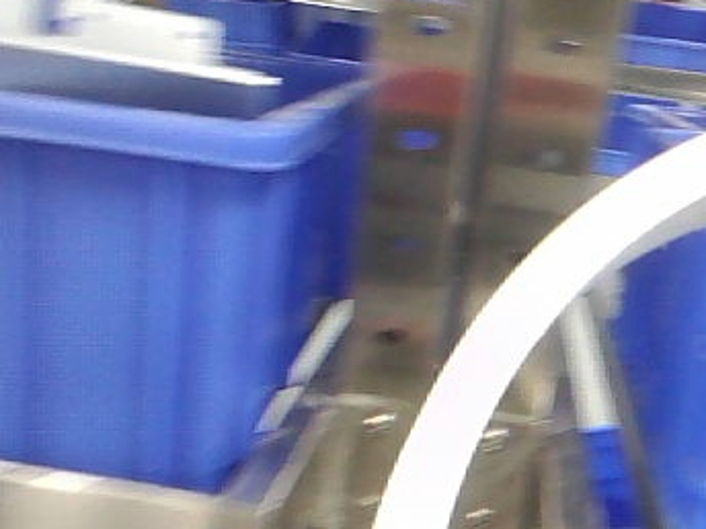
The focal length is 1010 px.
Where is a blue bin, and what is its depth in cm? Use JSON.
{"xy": [87, 286], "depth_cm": 41.7}
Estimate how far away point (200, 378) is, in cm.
42.7
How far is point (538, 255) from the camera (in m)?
0.148
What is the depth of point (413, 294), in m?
0.492
